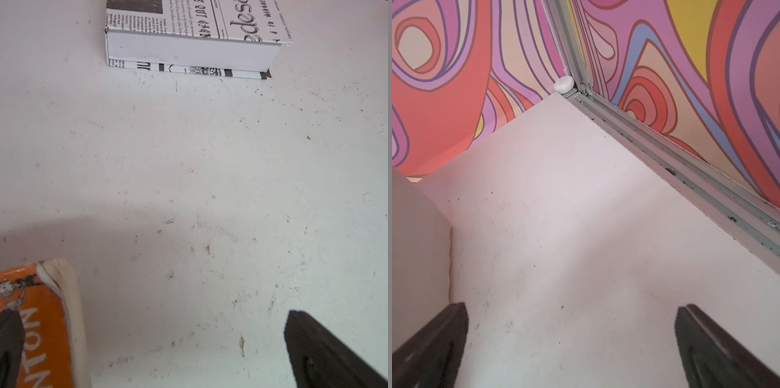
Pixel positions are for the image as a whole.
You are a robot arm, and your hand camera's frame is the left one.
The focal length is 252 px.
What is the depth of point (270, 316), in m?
0.179
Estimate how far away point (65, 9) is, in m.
0.280
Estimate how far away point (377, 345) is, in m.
0.182
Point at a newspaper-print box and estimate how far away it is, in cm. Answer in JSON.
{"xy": [191, 20], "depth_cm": 23.8}
